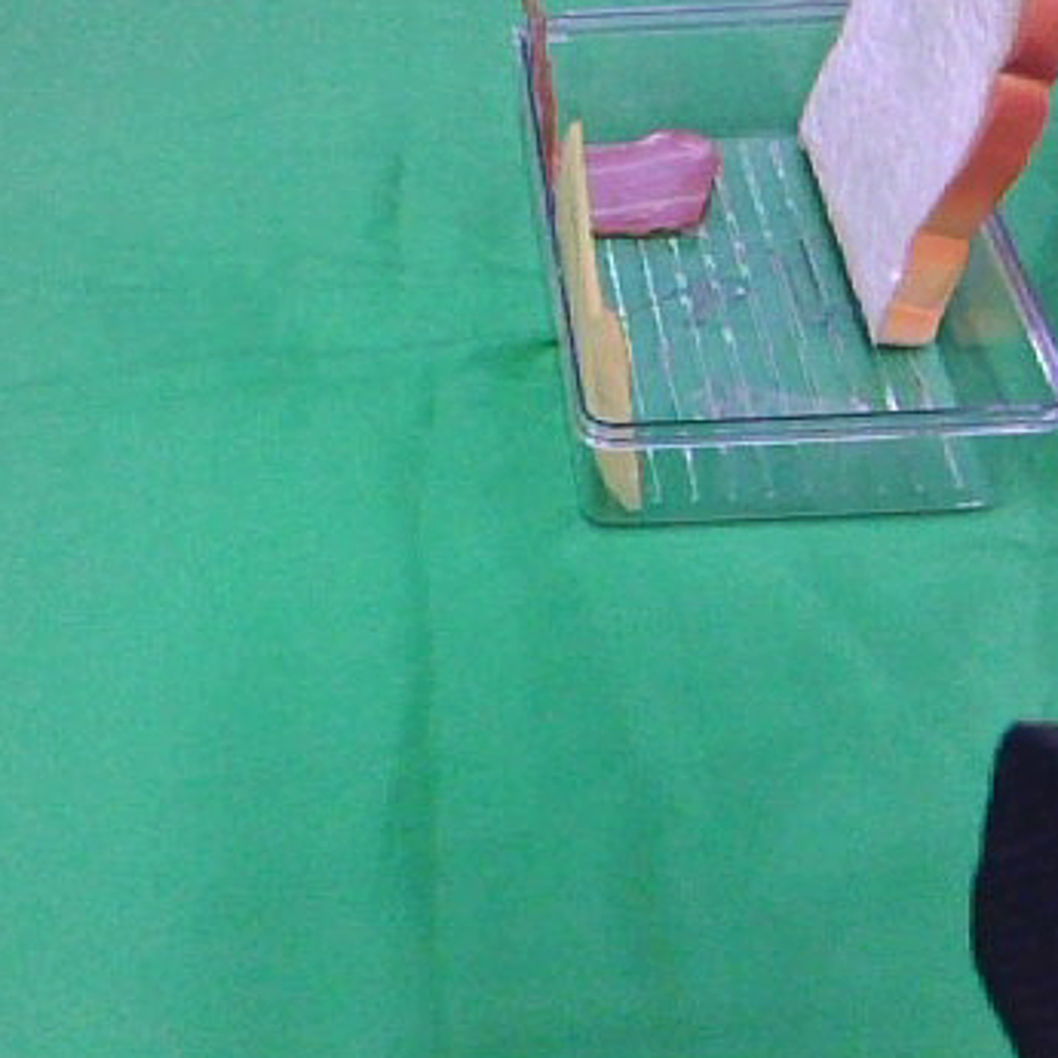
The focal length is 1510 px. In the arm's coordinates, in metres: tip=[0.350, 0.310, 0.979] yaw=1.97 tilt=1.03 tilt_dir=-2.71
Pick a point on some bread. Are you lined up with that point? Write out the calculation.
Bread: pixel (927, 96)
Going straight down, the gripper lands: below the image
Error right in the image: about 0.158 m
Error up in the image: about 0.306 m
Image right, in the arm's axes = (cos(yaw), sin(yaw)) = (cos(1.97), sin(1.97)) = (-0.389, 0.921)
Image up, in the arm's axes = (-sin(yaw), cos(yaw)) = (-0.921, -0.389)
Move = error right * image right + error up * image up = 0.158 * (-0.389, 0.921) + 0.306 * (-0.921, -0.389) = (-0.343, 0.026) m
New position = tip + move = (0.350, 0.310) + (-0.343, 0.026) = (0.007, 0.336) m
Distance to move = sqrt((-0.343)^2 + 0.026^2) = 0.344 m
Lined up (within 0.02 m)? 0.344 >= 0.02, so no
